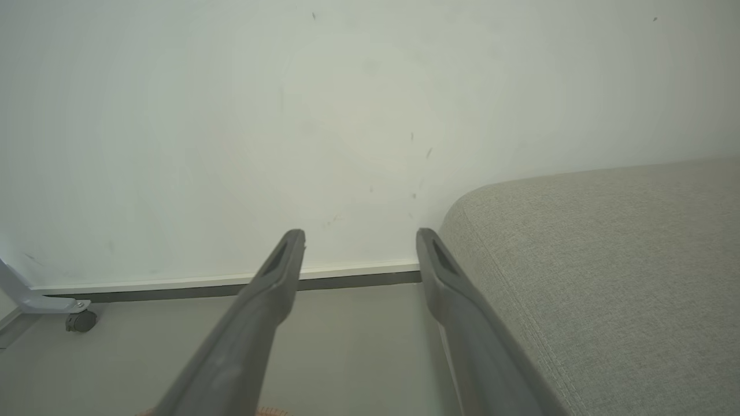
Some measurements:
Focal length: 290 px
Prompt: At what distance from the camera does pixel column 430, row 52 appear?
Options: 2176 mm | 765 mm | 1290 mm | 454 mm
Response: 454 mm

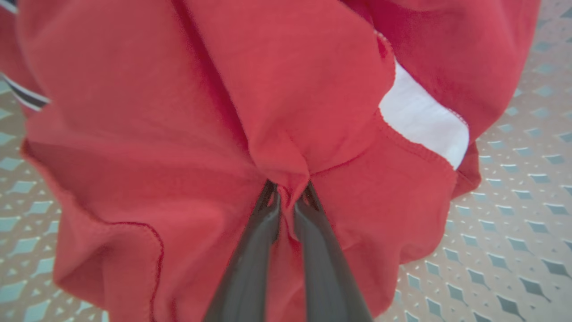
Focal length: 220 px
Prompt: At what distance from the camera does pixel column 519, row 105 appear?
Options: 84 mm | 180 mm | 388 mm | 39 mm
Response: 180 mm

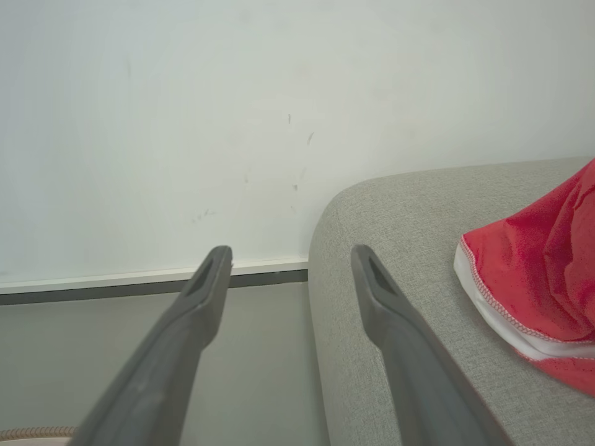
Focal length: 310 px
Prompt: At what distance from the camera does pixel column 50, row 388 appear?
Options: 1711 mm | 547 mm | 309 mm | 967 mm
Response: 547 mm

